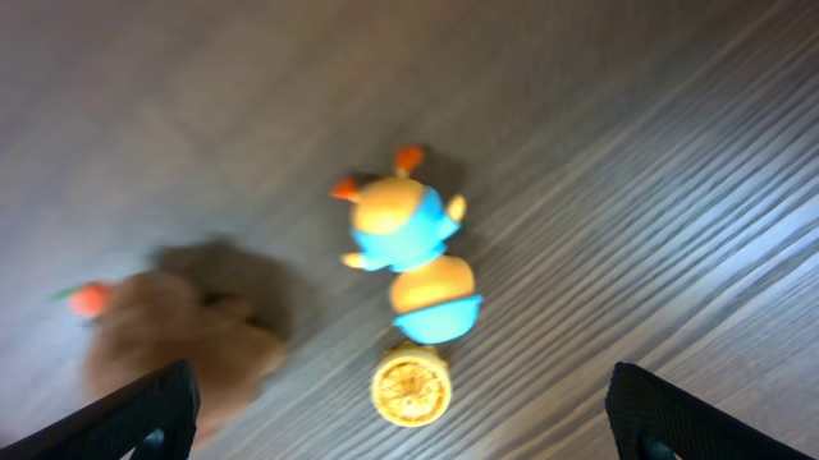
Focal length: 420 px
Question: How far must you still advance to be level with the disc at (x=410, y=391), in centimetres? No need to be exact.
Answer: The along-axis distance from the fingertips to the disc at (x=410, y=391) works out to 13 cm.

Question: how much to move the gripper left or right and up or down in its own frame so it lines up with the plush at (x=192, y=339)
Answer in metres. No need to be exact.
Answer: To center the plush at (x=192, y=339) on the tool axis, the gripper moves 0.12 m left and 0.08 m down.

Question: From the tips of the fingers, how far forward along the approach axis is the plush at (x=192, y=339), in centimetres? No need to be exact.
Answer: Measured along the approach axis, the fingertips are short of the plush at (x=192, y=339) by 11 cm.

